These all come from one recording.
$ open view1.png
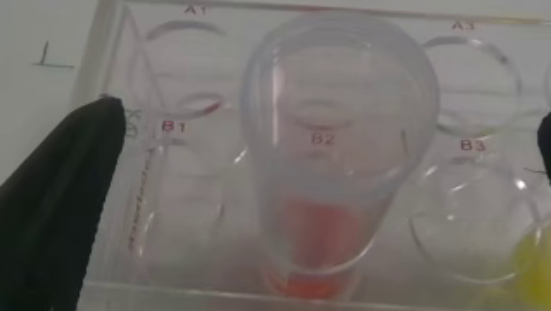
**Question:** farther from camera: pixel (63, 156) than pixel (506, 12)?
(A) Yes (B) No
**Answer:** (B) No

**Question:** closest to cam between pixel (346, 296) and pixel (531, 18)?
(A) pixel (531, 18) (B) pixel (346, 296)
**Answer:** (B) pixel (346, 296)

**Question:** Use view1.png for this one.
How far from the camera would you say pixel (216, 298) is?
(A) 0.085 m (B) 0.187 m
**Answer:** (B) 0.187 m

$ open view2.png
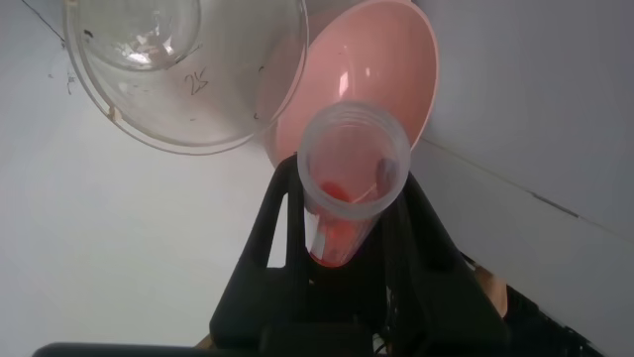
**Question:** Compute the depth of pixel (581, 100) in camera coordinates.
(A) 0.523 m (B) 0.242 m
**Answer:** (B) 0.242 m

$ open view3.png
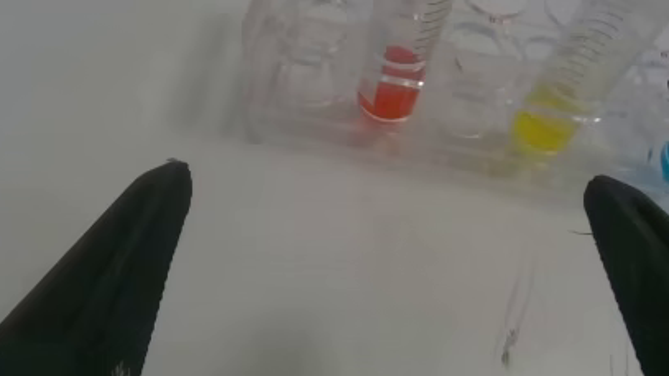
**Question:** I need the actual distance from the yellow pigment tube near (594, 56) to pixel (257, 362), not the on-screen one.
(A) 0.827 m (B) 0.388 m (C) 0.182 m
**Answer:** (C) 0.182 m

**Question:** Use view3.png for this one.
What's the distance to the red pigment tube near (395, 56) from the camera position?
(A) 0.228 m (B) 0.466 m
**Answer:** (A) 0.228 m

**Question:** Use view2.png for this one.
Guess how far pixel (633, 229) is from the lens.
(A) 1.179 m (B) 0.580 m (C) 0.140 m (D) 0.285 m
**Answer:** (D) 0.285 m

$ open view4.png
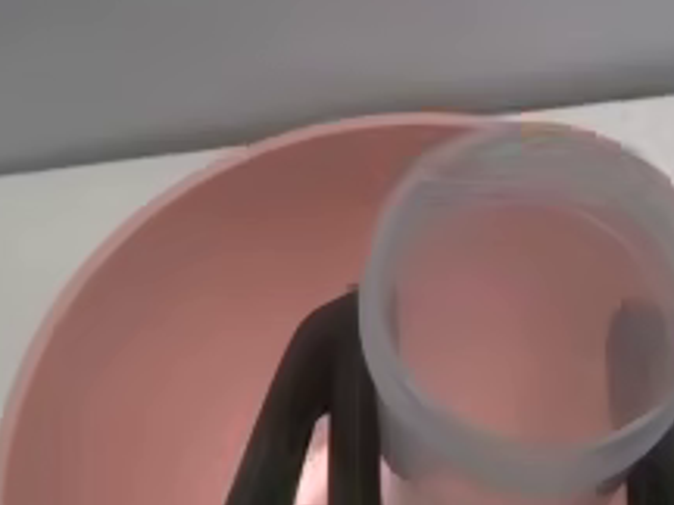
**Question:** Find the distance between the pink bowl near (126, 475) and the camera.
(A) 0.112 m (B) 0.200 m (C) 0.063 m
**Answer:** (B) 0.200 m

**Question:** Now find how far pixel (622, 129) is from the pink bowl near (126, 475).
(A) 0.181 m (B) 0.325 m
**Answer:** (A) 0.181 m

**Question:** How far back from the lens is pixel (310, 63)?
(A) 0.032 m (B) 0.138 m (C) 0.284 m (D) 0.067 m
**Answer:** (C) 0.284 m

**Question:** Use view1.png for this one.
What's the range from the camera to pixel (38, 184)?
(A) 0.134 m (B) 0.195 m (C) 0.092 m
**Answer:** (C) 0.092 m

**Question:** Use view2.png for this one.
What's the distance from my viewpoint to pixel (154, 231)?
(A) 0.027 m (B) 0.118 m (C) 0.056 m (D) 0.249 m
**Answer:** (D) 0.249 m

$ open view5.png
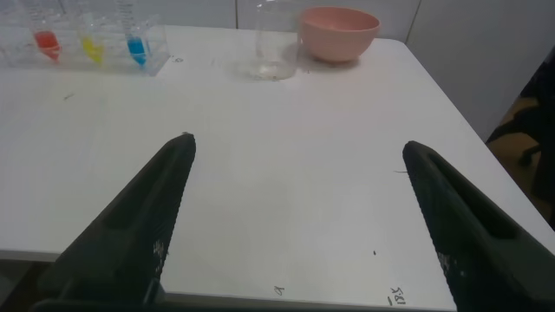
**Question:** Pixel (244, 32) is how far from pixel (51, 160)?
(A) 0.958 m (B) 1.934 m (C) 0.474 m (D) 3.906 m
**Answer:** (C) 0.474 m

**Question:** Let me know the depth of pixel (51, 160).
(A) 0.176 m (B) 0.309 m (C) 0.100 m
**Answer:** (B) 0.309 m

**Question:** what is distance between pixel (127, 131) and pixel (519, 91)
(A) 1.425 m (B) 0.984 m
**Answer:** (B) 0.984 m

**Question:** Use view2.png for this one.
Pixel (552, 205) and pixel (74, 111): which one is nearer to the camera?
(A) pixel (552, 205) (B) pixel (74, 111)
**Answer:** (B) pixel (74, 111)

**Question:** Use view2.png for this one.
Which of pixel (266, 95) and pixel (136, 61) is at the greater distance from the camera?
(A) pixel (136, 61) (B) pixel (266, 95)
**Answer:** (B) pixel (266, 95)

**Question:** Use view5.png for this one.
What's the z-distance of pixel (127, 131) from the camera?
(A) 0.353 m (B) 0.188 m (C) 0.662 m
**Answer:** (A) 0.353 m

